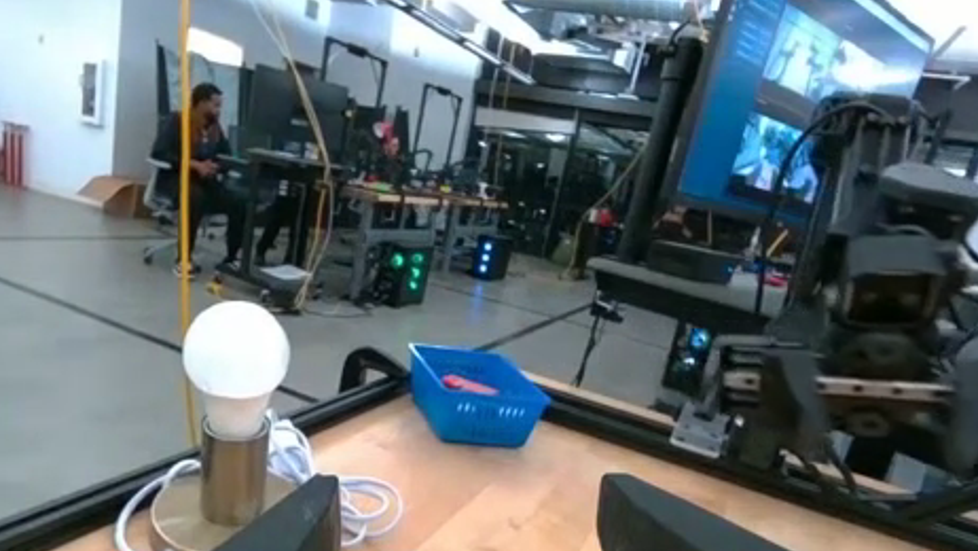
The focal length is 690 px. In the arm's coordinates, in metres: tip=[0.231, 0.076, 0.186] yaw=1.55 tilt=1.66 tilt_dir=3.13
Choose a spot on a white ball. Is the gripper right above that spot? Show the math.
White ball: at (238, 350)
Spot straight below the gripper: below the picture
Gap right in the picture ~ -0.092 m
Gap up in the picture ~ 0.267 m
Picture right, in the arm's axes = (cos(yaw), sin(yaw)) = (cos(1.55), sin(1.55)) = (0.021, 1.000)
Picture up, in the arm's axes = (-sin(yaw), cos(yaw)) = (-1.000, 0.021)
Move = gap right * picture right + gap up * picture up = -0.092 * (0.021, 1.000) + 0.267 * (-1.000, 0.021) = (-0.269, -0.086) m
Target = tip + move = (0.231, 0.076) + (-0.269, -0.086) = (-0.038, -0.010) m
Length of the move = sqrt((-0.269)**2 + (-0.086)**2) = 0.282 m
Lined up (within 0.02 m)? 0.282 >= 0.02, so no
